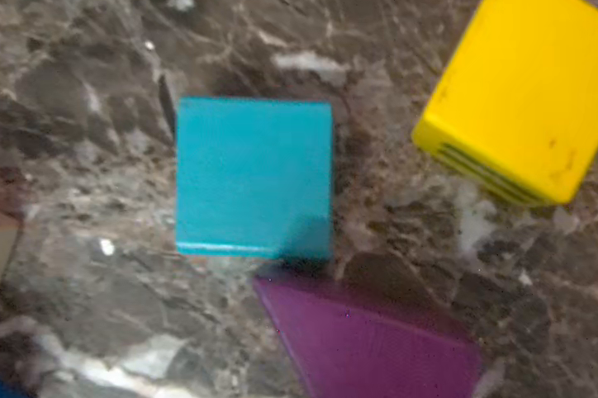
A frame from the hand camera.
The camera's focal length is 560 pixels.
How much jaw opening does the teal cube at pixel <254, 151> require? 30 millimetres
